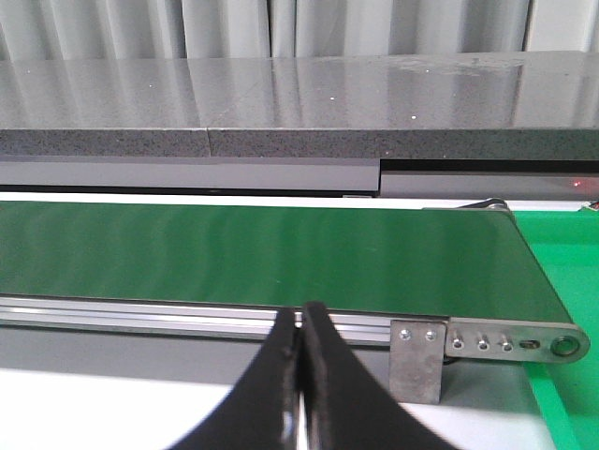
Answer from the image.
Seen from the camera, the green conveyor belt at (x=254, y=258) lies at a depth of 0.361 metres.
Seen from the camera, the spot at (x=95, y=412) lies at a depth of 0.319 metres.
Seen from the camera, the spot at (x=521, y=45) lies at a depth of 1.075 metres.
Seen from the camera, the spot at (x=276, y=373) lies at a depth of 0.082 metres.
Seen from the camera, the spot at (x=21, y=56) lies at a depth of 1.229 metres.
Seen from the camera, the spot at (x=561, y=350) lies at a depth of 0.276 metres.
